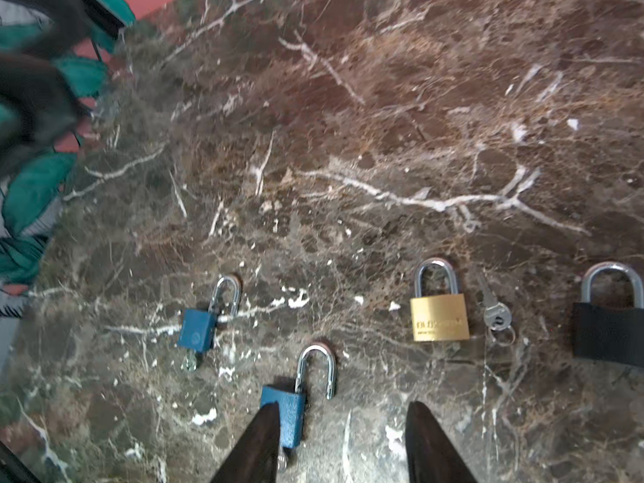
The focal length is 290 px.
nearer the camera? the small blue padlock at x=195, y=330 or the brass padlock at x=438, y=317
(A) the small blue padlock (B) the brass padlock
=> (B) the brass padlock
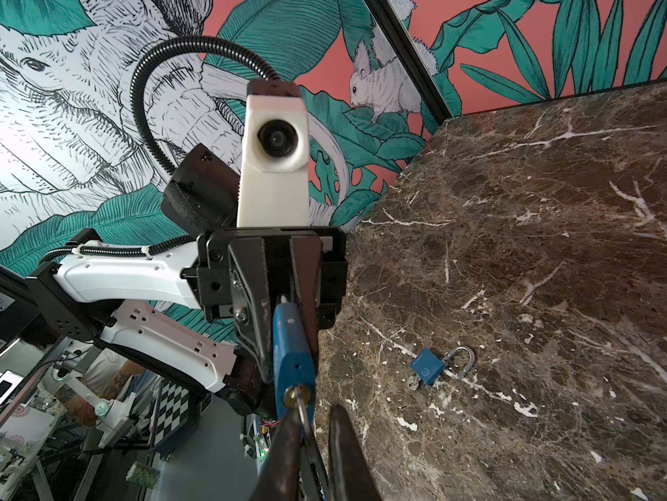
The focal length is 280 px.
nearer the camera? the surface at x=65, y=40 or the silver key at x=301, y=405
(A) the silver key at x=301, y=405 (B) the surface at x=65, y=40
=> (A) the silver key at x=301, y=405
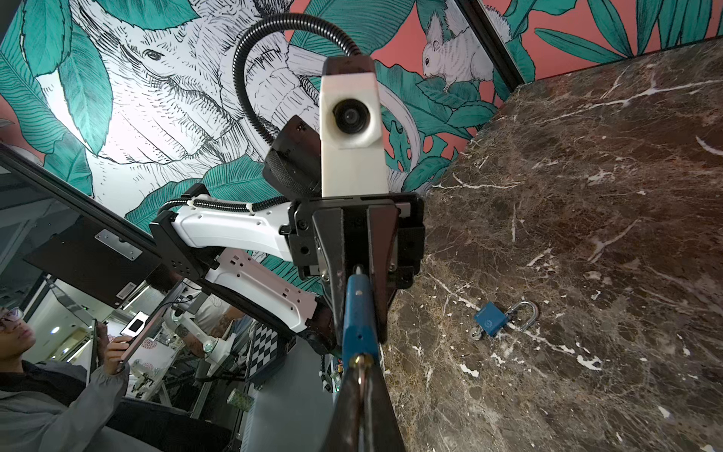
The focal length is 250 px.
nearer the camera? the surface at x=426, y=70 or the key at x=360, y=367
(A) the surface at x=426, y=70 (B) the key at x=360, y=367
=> (B) the key at x=360, y=367
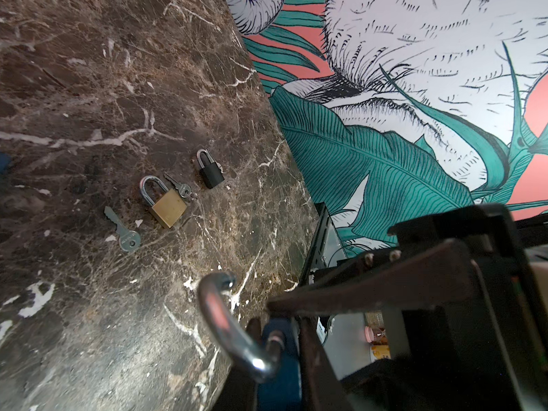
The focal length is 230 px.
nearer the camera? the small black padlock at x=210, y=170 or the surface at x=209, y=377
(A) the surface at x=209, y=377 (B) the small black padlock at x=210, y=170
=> (A) the surface at x=209, y=377
